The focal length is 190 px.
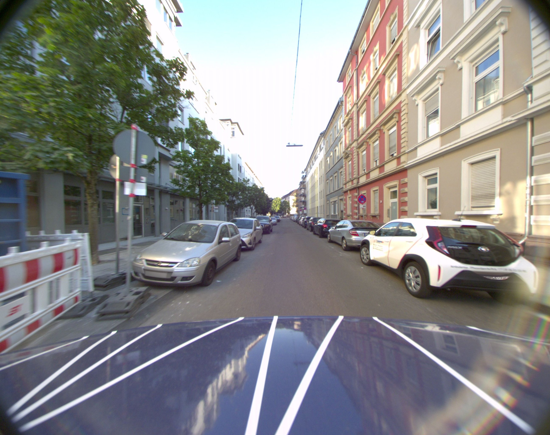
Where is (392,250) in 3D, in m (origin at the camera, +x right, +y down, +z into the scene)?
(2.68, 0.71, 4.42)

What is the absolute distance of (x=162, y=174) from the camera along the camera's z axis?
50.9 ft

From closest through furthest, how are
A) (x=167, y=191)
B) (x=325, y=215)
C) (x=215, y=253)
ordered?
(x=215, y=253) < (x=167, y=191) < (x=325, y=215)

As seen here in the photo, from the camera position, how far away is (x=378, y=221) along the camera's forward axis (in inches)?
571

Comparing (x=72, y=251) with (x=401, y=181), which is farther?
(x=401, y=181)

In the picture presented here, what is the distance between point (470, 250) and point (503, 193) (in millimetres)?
5033

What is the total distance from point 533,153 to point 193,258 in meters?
9.31

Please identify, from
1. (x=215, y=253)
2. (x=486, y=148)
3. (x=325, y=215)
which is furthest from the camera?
(x=325, y=215)

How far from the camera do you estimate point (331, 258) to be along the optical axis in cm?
755

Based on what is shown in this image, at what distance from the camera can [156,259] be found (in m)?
4.03

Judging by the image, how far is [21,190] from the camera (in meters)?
2.88

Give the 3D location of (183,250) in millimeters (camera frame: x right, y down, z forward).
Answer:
(-2179, 729, 4527)

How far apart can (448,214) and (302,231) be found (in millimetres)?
13024

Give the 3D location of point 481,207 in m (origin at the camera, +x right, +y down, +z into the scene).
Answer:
(7.44, -0.45, 7.00)

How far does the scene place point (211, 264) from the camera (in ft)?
14.7

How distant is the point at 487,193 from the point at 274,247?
8.77 metres

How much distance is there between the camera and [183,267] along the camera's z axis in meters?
3.88

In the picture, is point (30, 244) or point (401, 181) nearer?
point (30, 244)

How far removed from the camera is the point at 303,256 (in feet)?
25.6

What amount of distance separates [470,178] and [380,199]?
6.65m

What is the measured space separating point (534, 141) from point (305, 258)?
7.16 m

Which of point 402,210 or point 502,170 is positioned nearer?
point 502,170

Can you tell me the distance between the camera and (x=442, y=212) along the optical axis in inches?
333
